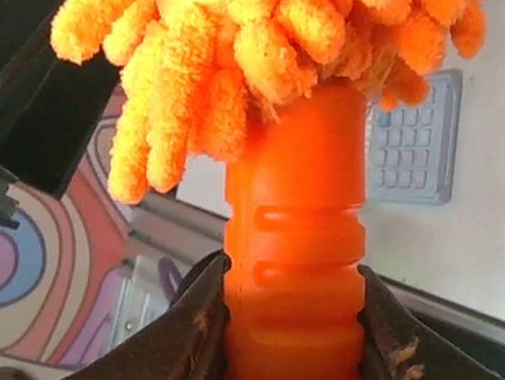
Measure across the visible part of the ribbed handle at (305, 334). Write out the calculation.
Physical size ~ 2.2 cm
Endpoints: (226, 333), (362, 335)
Size in pixels = sqrt((362 - 226)**2 + (335 - 333)**2) = 136 px
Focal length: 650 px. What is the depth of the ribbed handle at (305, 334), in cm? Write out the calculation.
Distance = focal length * physical size / size in pixels = 650 * 2.2 / 136 = 10.5 cm
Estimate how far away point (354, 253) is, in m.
0.108
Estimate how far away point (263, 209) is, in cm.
10.5
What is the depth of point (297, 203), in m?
0.104
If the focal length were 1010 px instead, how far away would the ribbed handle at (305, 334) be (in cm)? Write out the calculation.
Distance = focal length * physical size / size in pixels = 1010 * 2.2 / 136 = 16.3 cm
